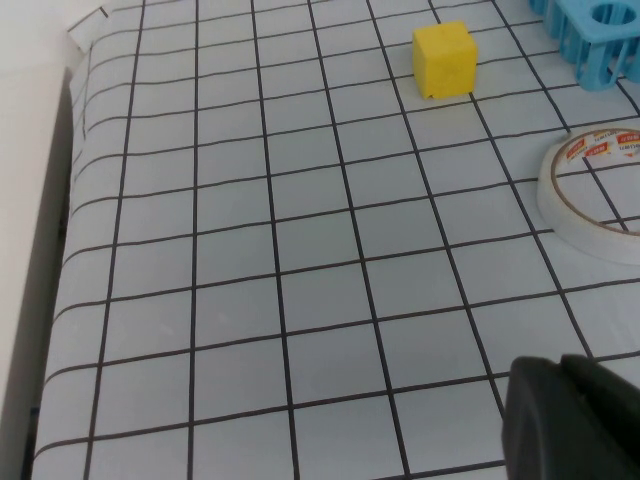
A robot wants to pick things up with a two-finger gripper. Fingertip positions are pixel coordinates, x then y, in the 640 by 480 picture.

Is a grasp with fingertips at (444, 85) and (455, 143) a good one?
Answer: No

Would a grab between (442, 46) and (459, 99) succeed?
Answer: Yes

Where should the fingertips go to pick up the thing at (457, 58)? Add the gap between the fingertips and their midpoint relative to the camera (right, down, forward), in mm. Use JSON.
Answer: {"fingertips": [[402, 80], [481, 66]], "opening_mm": 58, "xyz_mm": [87, -126, 443]}

